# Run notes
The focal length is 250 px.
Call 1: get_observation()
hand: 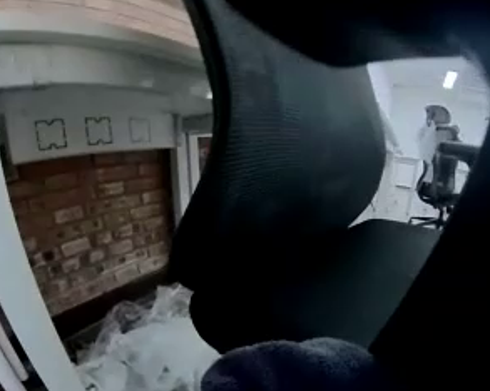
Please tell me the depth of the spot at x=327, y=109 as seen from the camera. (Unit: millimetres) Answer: 331
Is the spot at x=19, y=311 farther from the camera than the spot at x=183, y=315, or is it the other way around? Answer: spot at x=183, y=315
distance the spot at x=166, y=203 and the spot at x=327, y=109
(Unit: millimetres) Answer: 899
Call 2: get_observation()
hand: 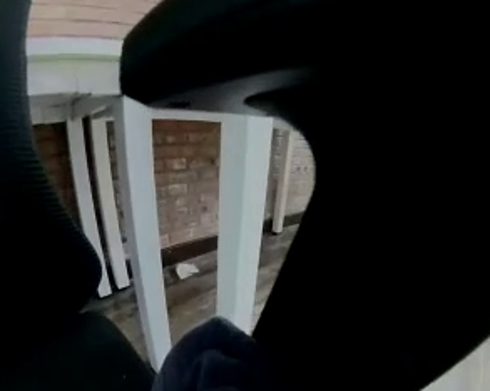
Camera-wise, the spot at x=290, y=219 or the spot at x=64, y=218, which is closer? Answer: spot at x=64, y=218
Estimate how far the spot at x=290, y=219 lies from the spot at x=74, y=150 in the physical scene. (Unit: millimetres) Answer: 1451
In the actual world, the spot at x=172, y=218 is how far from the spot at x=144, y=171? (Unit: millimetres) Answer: 758
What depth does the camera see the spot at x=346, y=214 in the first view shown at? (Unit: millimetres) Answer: 435
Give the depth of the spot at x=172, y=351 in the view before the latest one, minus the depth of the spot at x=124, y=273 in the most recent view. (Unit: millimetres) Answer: -356
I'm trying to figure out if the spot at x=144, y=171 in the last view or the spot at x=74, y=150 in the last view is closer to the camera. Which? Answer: spot at x=144, y=171 in the last view
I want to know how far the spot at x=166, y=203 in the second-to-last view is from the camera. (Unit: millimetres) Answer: 1102
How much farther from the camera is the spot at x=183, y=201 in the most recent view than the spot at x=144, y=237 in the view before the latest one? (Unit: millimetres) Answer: 184
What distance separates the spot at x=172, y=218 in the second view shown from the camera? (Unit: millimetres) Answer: 1164
